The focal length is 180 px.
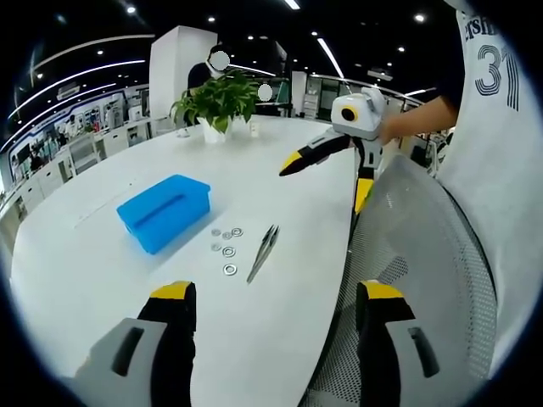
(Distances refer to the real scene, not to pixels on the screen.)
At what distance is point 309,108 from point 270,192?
645.9 cm

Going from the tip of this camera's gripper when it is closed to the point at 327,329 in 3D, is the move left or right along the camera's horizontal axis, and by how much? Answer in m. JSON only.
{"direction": "right", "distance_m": 0.060}

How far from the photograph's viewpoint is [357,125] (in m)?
0.23

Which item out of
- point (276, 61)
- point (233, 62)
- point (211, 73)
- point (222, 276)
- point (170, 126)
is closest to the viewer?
point (222, 276)

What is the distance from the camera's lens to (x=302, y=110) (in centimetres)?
585.3

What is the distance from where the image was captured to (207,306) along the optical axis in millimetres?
183

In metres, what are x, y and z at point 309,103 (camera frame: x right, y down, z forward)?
(1.254, -3.629, 5.639)

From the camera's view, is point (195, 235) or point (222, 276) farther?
point (195, 235)

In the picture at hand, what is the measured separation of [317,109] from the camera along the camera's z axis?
5.66 metres

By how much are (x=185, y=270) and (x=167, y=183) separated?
21.4 cm

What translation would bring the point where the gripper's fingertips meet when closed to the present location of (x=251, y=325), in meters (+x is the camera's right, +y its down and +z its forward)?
(-0.030, 0.080, 0.055)

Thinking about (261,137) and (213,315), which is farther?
(261,137)

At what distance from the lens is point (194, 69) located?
3.653ft

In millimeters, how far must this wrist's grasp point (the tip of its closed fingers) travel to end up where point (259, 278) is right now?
121

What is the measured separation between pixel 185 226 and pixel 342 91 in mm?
6495

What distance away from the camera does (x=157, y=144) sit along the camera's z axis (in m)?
0.77

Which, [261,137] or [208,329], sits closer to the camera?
[208,329]

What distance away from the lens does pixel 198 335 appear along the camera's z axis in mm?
149

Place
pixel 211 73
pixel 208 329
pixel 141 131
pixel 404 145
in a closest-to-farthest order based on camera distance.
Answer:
pixel 208 329 → pixel 211 73 → pixel 141 131 → pixel 404 145

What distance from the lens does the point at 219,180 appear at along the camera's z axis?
455 millimetres

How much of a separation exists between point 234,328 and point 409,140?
17.522ft

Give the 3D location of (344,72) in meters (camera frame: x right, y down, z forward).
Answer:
(2.353, -4.414, 4.430)

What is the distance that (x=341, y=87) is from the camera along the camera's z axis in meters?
4.77

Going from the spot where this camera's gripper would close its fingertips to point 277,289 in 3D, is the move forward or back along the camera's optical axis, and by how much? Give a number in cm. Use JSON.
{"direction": "forward", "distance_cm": 9.8}

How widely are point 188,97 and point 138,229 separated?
604mm

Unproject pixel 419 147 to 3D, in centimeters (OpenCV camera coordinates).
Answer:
(374.9, -146.3, 331.9)

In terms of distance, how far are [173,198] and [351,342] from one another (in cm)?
42.5
